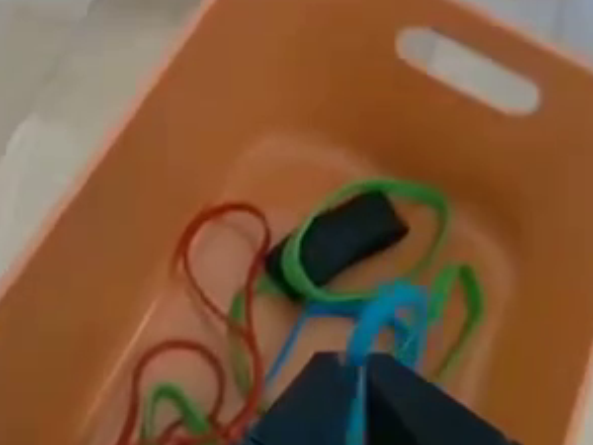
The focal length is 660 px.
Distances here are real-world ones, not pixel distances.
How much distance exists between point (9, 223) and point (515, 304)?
178 mm

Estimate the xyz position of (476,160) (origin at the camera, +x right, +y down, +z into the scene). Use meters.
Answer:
(0.062, -0.021, 0.229)

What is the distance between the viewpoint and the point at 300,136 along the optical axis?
246 millimetres

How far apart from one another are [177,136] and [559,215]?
127mm

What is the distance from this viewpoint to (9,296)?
0.135 meters

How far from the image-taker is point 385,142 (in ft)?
0.787

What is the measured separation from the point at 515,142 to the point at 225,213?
3.92 inches

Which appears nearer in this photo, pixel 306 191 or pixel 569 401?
pixel 569 401

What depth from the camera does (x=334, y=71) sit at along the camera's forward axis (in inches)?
8.75

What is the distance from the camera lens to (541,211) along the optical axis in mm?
226

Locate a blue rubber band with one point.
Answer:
(379, 320)

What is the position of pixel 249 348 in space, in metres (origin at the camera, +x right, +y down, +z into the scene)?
(-0.015, 0.041, 0.212)

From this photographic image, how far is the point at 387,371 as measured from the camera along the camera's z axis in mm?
96

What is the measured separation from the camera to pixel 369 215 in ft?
0.746

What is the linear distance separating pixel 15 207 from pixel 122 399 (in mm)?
79

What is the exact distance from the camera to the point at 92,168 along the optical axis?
148 mm

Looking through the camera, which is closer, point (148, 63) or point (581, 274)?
point (581, 274)
